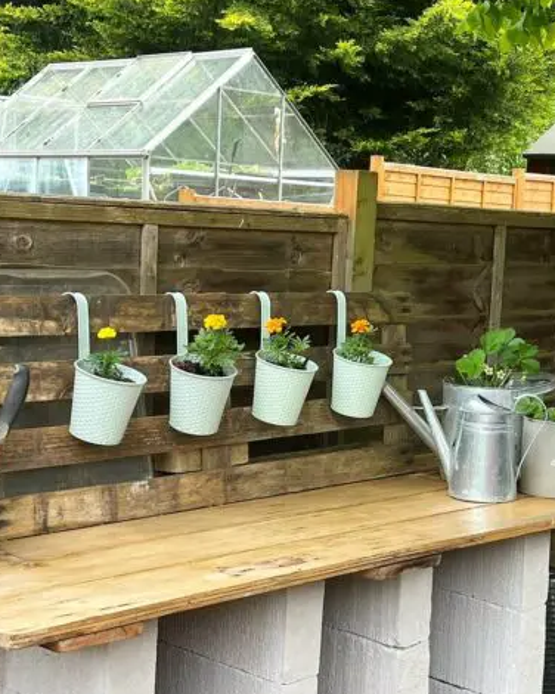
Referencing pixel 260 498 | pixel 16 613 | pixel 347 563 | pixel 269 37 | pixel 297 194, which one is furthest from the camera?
pixel 269 37

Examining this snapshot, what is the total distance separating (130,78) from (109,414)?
34.6ft

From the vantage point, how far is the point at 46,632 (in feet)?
7.50

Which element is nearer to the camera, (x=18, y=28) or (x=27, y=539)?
(x=27, y=539)

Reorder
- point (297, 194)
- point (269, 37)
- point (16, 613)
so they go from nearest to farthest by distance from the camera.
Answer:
point (16, 613), point (297, 194), point (269, 37)

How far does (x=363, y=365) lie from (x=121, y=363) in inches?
29.9

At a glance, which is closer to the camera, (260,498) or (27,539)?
(27,539)

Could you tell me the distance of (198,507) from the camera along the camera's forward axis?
11.0ft

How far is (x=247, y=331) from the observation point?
368 cm

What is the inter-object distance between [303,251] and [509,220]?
1.05 m

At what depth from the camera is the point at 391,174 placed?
11.8 metres

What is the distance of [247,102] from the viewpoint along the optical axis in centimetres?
1245

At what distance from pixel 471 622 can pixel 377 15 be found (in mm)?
17305

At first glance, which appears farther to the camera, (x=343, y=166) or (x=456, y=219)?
(x=343, y=166)

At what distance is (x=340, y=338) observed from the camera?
372 cm

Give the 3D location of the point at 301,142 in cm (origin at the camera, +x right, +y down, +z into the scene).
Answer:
(25, -203, 1306)

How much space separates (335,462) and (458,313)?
94cm

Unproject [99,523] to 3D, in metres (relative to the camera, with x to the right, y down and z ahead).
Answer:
(-0.43, 0.42, 3.11)

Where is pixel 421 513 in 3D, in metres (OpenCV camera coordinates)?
(0.38, 0.44, 3.40)

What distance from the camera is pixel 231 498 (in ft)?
11.2

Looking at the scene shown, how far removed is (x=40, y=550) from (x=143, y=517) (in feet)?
1.28

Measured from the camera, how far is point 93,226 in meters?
3.29

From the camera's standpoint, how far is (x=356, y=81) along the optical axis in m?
20.5
